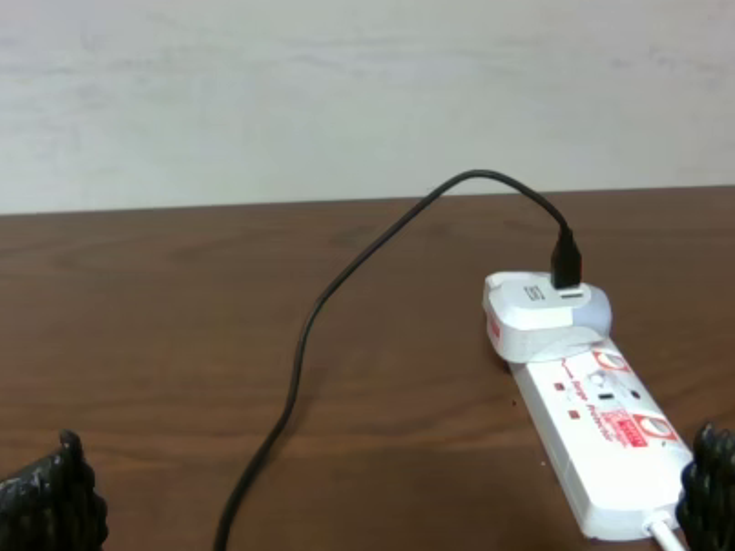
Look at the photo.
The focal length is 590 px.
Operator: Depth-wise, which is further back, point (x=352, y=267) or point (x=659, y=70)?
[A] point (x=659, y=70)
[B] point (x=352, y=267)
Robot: [A]
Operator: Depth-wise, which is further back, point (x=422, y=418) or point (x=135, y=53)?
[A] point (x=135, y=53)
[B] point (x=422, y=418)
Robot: [A]
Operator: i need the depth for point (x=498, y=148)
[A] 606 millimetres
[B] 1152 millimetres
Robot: [A]
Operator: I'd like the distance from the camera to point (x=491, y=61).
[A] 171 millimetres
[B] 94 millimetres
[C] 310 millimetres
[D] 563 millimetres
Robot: [D]
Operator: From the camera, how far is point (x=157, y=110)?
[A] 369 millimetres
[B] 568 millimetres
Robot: [B]
